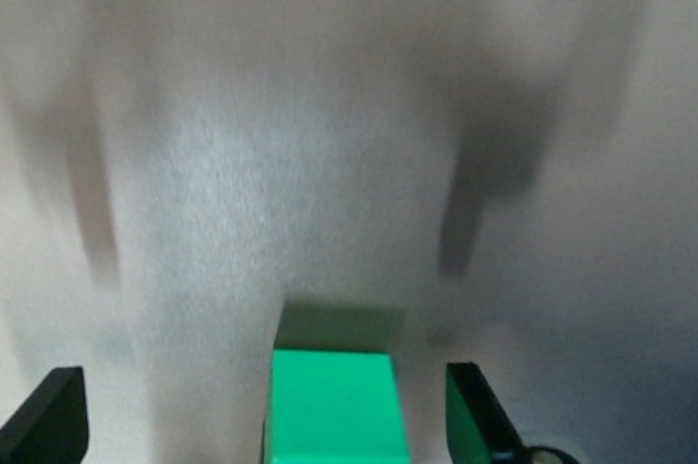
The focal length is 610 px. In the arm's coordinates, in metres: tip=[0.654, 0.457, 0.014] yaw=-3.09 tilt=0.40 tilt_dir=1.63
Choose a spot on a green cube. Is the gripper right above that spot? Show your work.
Green cube: at (335, 433)
Going straight down, the gripper lands at: (266, 374)
Gap right in the image ≈ 0.018 m
Gap up in the image ≈ -0.003 m
Image right, in the arm's axes = (cos(yaw), sin(yaw)) = (cos(-3.09), sin(-3.09)) = (-0.999, -0.052)
Image up, in the arm's axes = (-sin(yaw), cos(yaw)) = (0.052, -0.999)
Move = gap right · image right + gap up · image up = 0.018 · (-0.999, -0.052) + (-0.003) · (0.052, -0.999) = (-0.018, 0.002) m
Target = tip + move = (0.654, 0.457) + (-0.018, 0.002) = (0.636, 0.459) m
Distance to move = √((-0.018)² + 0.002²) = 0.018 m
Lined up (within 0.02 m)? 0.018 < 0.02, so yes
